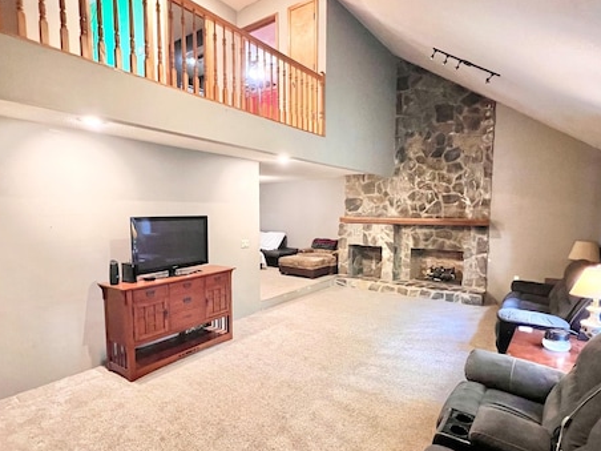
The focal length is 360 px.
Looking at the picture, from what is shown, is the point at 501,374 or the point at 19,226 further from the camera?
the point at 19,226

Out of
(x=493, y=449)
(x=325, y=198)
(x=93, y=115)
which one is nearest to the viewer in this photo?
(x=493, y=449)

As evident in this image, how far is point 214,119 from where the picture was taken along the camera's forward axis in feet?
11.1

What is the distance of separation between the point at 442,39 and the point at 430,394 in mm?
3412

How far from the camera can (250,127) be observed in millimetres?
3754

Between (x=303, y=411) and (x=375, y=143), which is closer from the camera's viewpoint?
(x=303, y=411)

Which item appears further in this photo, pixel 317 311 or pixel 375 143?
pixel 375 143

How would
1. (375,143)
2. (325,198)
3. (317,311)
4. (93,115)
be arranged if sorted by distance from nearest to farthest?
(93,115) → (317,311) → (375,143) → (325,198)

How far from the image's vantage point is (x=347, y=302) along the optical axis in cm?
570

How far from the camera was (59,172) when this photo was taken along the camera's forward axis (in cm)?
307

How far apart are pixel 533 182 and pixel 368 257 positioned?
314cm

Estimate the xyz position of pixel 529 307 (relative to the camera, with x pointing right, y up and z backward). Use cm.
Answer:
(272, -99, -416)

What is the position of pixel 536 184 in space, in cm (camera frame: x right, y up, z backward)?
(367, 62, -557)

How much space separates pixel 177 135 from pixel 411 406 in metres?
2.92

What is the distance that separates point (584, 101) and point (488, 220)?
2.97 meters

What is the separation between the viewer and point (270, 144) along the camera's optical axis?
13.2ft

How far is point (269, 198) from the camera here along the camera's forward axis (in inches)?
358

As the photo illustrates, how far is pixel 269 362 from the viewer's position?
342cm

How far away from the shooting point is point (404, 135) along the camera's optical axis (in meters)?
6.74

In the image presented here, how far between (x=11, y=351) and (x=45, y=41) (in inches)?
90.1

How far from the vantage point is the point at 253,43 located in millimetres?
3956

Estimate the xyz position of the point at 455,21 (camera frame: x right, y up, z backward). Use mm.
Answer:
(1254, 1632, -2989)

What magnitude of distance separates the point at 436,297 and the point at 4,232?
567 centimetres
